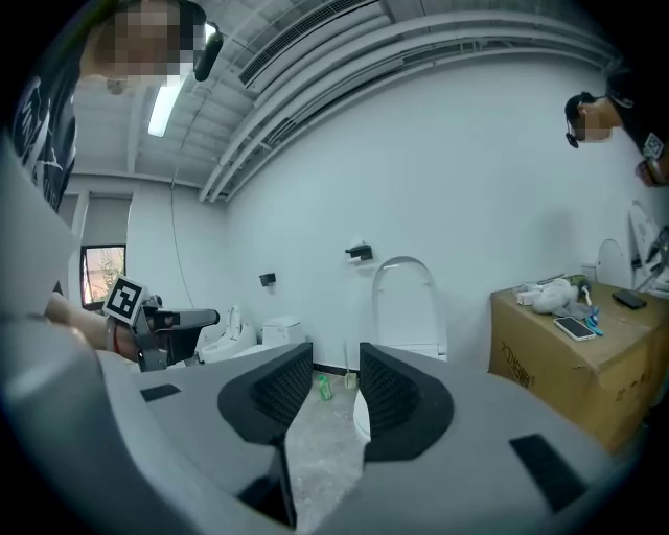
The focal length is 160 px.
The estimated depth of the spot at pixel column 390, row 262 from the camera is 86.4 centimeters.
The z-distance from the camera to the spot at pixel column 463, row 190 is 77.0 centimeters.
Seen from the camera, the spot at pixel column 248, row 190 lies at a depth of 195.3 centimeters.
